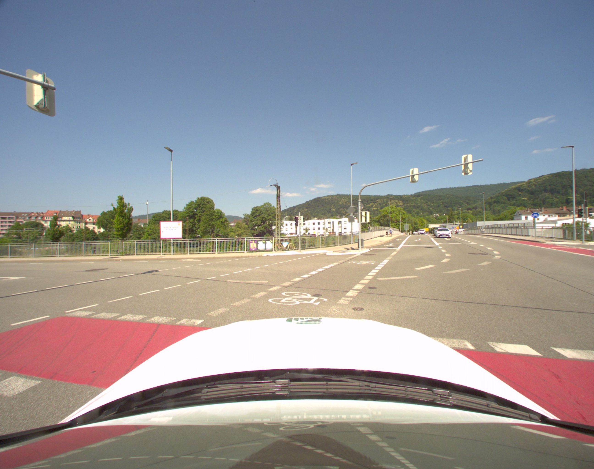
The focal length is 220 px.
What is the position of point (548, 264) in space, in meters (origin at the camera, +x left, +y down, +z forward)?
(-10.01, 1.27, 9.00)

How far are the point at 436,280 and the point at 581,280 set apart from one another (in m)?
3.80

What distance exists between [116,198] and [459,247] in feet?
98.9

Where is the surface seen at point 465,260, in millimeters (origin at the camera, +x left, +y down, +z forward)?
(-7744, 1294, 10464)

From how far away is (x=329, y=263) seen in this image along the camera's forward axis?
11.2 m

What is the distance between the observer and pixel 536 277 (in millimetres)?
6633

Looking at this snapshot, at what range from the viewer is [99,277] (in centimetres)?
898

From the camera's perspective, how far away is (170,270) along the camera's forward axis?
412 inches

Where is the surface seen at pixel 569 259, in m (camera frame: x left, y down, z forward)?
(-12.85, 1.22, 10.63)

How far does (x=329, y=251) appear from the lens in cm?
1942

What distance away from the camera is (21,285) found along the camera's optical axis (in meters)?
7.94

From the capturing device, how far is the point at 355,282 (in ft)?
22.1

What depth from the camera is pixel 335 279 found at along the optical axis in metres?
7.38

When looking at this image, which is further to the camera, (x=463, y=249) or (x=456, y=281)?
(x=463, y=249)

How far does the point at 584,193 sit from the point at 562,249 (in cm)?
940

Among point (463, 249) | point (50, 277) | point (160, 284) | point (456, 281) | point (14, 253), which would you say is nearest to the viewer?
point (456, 281)

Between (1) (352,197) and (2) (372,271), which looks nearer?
(2) (372,271)

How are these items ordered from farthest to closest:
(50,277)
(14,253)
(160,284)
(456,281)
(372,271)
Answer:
1. (14,253)
2. (50,277)
3. (372,271)
4. (160,284)
5. (456,281)

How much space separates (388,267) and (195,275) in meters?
7.86

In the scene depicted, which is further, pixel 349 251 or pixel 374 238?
pixel 374 238

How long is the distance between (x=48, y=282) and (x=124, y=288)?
13.8 ft

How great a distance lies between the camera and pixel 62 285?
7683 millimetres

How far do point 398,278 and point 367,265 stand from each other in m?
3.02
